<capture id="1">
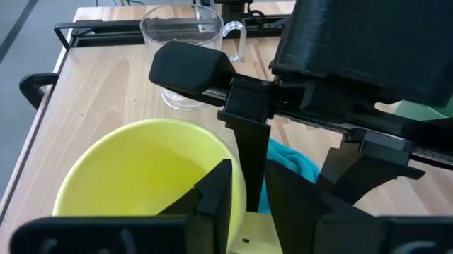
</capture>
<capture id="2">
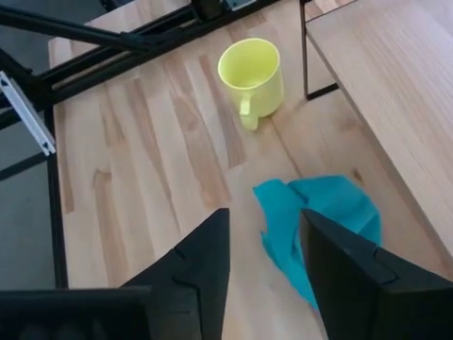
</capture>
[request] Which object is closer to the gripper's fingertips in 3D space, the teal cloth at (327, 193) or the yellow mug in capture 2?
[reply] The teal cloth.
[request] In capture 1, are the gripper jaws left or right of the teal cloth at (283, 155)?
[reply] Left.
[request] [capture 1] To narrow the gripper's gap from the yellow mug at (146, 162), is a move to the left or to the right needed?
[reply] Left.
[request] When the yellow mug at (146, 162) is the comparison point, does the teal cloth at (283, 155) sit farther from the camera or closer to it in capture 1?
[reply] Farther.
